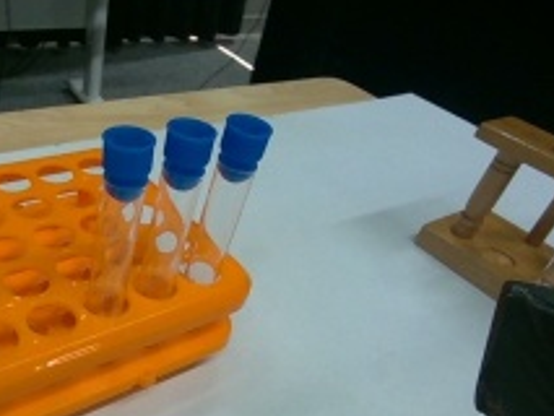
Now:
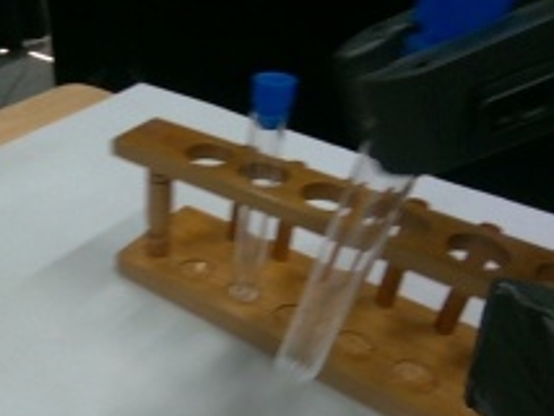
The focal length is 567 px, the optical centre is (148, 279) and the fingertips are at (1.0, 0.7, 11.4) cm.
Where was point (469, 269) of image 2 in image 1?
out of view
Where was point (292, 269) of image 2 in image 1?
out of view
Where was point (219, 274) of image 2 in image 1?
[519, 270]
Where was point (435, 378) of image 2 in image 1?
out of view
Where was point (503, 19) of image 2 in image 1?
out of view
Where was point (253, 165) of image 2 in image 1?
out of view
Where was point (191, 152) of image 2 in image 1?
out of view
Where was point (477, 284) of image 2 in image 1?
out of view
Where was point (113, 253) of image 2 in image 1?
[421, 223]
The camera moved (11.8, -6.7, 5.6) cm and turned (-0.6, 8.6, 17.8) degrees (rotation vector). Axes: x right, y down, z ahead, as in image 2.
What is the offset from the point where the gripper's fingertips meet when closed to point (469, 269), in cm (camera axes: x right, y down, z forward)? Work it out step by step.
Match in image 1: out of view, so can't triangulate
Depth by eye: about 19.9 cm
Right of the camera = (x - centre x) * depth / focal length = (469 - 148) * 19.9 / 567 = 11.3 cm
Down from the camera = (y - centre y) * depth / focal length = (269 - 279) * 19.9 / 567 = -0.4 cm
Offset = (right, down, depth) - fingertips = (11.3, -0.4, 19.9) - (1.0, 0.7, 11.4) = (10.3, -1.1, 8.5) cm
Between the fingers? no
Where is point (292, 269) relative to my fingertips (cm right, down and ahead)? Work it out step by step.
Match in image 1: out of view, so can't triangulate
Depth by eye: about 31.1 cm
Right of the camera = (x - centre x) * depth / focal length = (292 - 148) * 31.1 / 567 = 7.9 cm
Down from the camera = (y - centre y) * depth / focal length = (269 - 279) * 31.1 / 567 = -0.5 cm
Offset = (right, down, depth) - fingertips = (7.9, -0.5, 31.1) - (1.0, 0.7, 11.4) = (6.9, -1.2, 19.7) cm
Between the fingers? no
